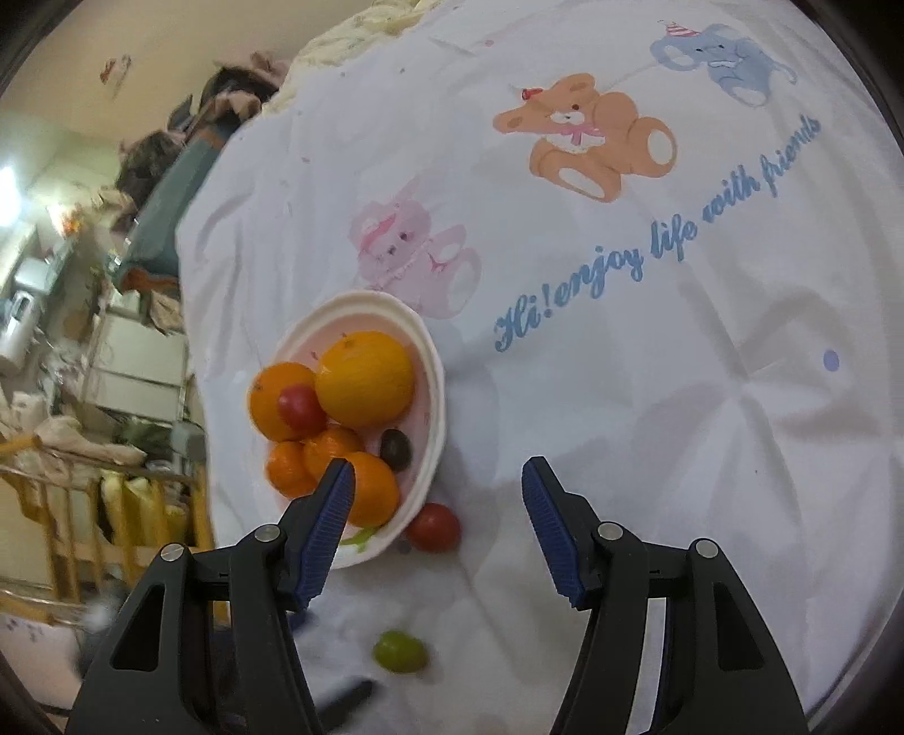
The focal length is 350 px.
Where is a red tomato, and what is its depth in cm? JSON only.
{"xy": [299, 407], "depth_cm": 21.0}
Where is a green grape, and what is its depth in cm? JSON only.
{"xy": [399, 652], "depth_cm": 16.1}
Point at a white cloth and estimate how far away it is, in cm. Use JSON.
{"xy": [621, 396], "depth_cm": 13.4}
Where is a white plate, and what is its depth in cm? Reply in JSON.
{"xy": [432, 390], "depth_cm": 19.6}
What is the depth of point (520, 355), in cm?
17.5
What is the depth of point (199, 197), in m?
0.445
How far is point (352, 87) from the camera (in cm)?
37.7
